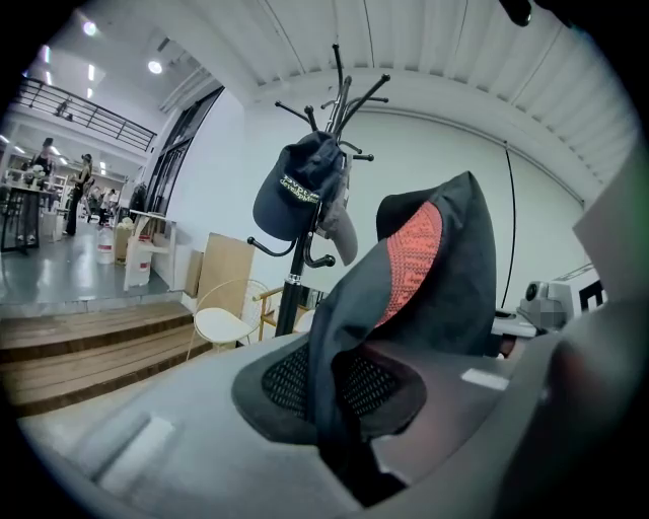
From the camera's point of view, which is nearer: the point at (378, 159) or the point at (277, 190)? the point at (277, 190)
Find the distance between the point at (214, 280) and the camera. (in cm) 126.3 cm
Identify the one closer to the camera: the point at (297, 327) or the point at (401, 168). the point at (297, 327)
